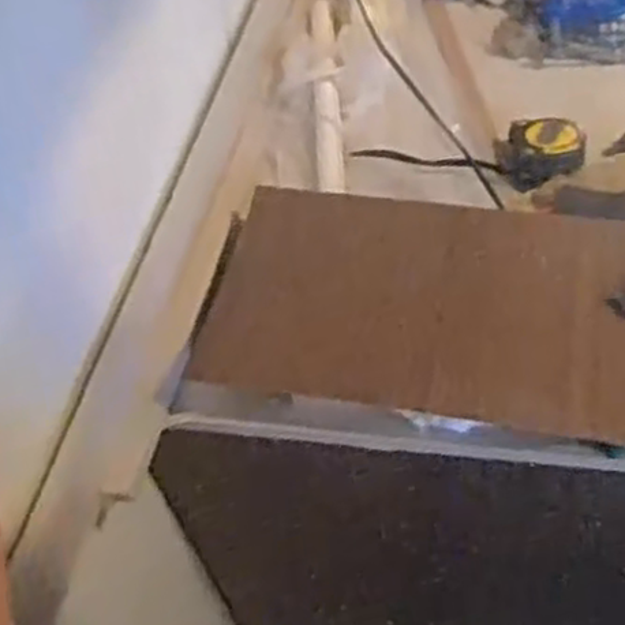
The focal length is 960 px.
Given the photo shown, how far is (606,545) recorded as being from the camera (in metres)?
0.700

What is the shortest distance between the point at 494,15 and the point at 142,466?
637 mm

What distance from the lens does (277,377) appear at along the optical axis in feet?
2.500

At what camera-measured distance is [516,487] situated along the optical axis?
73.3 cm

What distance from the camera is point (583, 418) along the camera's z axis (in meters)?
0.712

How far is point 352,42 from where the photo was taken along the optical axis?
101.8 centimetres

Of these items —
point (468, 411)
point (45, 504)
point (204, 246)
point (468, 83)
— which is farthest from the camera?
point (468, 83)

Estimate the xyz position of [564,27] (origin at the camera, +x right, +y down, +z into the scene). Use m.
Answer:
(0.260, -0.294, 0.959)

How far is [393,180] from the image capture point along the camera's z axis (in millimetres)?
876

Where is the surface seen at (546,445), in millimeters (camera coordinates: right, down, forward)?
(176, 100, 713)

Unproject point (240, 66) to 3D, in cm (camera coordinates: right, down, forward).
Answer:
(-7.2, -24.9, 96.7)

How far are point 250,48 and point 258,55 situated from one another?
0.019m

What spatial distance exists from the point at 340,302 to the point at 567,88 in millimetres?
360

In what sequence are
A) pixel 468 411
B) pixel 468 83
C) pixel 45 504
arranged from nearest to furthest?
pixel 45 504 < pixel 468 411 < pixel 468 83

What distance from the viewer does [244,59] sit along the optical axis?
0.975m

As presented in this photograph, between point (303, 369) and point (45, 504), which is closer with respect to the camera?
point (45, 504)

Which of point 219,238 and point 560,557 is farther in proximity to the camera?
point 219,238

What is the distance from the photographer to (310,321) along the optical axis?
2.541 feet

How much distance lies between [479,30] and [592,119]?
0.196 metres

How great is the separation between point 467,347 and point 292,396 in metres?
0.143

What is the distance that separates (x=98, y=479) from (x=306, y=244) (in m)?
0.250

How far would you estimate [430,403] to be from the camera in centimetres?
73.9

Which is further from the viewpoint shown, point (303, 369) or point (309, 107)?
point (309, 107)
